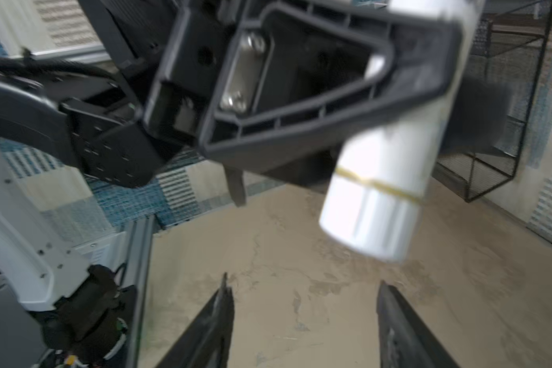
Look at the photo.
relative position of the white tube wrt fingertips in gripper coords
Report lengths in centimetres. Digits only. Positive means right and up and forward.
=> 1.9, 5.2, -0.6
